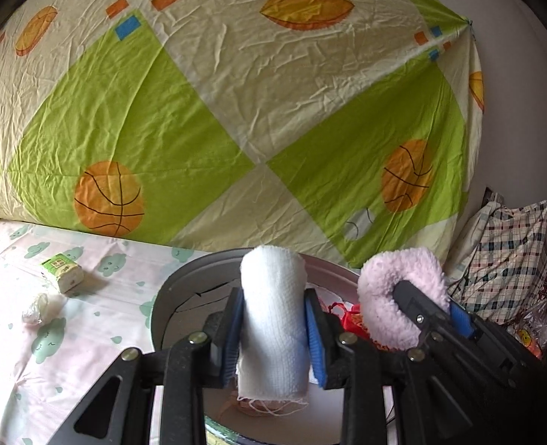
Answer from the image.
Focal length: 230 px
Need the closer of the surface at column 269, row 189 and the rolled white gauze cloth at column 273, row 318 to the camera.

Closer: the rolled white gauze cloth at column 273, row 318

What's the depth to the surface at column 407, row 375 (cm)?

Somewhere near 5.4 cm.

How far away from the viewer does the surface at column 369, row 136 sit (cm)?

Around 36.7 cm.

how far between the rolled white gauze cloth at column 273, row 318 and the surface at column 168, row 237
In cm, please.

It's about 34.1 cm.

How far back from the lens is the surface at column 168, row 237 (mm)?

The camera is 379 mm from the surface at column 168, row 237.

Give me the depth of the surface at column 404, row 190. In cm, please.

Roughly 40.8 cm from the viewpoint.

